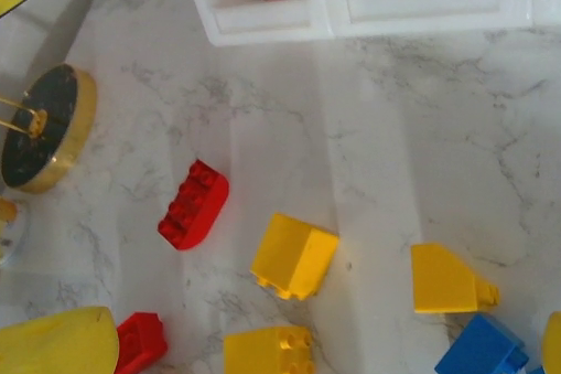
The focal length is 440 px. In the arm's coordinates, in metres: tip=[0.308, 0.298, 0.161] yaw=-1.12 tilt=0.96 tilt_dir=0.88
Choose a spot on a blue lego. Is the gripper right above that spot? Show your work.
Blue lego: at (487, 351)
Going straight down, the gripper lands at: (469, 342)
Error right in the picture ≈ 0.007 m
Error up in the picture ≈ -0.003 m
Picture right, in the arm's axes = (cos(yaw), sin(yaw)) = (cos(-1.12), sin(-1.12)) = (0.436, -0.900)
Picture up, in the arm's axes = (-sin(yaw), cos(yaw)) = (0.900, 0.436)
Move = error right × picture right + error up × picture up = 0.007 × (0.436, -0.900) + (-0.003) × (0.900, 0.436) = (0.000, -0.008) m
Target = tip + move = (0.308, 0.298) + (0.000, -0.008) = (0.308, 0.290) m
Distance to move = √(0.000² + (-0.008)²) = 0.008 m
Lined up (within 0.02 m)? 0.008 < 0.02, so yes
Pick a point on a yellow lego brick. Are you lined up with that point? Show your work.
Yellow lego brick: at (269, 359)
Going straight down, the gripper lands at: (469, 342)
Error right in the picture ≈ -0.107 m
Error up in the picture ≈ -0.007 m
Picture right, in the arm's axes = (cos(yaw), sin(yaw)) = (cos(-1.12), sin(-1.12)) = (0.436, -0.900)
Picture up, in the arm's axes = (-sin(yaw), cos(yaw)) = (0.900, 0.436)
Move = error right × picture right + error up × picture up = -0.107 × (0.436, -0.900) + (-0.007) × (0.900, 0.436) = (-0.053, 0.093) m
Target = tip + move = (0.308, 0.298) + (-0.053, 0.093) = (0.255, 0.391) m
Distance to move = √((-0.053)² + 0.093²) = 0.107 m
Lined up (within 0.02 m)? 0.107 ≥ 0.02, so no
